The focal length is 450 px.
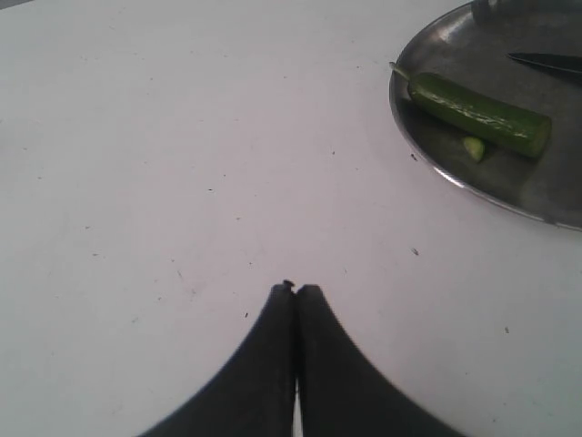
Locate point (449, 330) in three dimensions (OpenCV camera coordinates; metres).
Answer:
(0.076, 0.063, 0.213)

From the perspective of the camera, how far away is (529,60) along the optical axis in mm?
340

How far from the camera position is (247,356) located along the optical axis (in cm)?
8.2

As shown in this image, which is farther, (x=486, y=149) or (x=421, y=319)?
(x=486, y=149)

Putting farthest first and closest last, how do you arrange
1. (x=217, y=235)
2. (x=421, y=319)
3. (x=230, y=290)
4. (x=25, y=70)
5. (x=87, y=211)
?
(x=25, y=70)
(x=87, y=211)
(x=217, y=235)
(x=230, y=290)
(x=421, y=319)

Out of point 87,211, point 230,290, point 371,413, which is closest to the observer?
point 371,413

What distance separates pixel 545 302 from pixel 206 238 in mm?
185

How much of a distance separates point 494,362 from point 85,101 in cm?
38.5

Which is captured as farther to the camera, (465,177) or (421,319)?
(465,177)

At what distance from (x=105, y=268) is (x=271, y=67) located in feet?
0.743

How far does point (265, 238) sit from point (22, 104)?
309 millimetres

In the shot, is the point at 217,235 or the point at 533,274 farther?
the point at 217,235

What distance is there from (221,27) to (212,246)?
0.294 m

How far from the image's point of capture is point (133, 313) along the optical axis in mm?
248

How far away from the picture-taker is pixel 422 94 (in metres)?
0.303

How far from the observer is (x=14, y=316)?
0.849ft

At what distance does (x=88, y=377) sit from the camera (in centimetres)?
22.6

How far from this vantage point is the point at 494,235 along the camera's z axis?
0.245 metres

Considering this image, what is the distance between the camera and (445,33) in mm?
368

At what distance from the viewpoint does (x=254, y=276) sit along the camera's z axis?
9.92 inches

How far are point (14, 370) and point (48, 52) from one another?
0.383m

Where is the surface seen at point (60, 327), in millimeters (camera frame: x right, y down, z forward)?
(-126, 71, 249)

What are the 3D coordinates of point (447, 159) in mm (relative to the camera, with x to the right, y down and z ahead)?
(100, -24, 285)
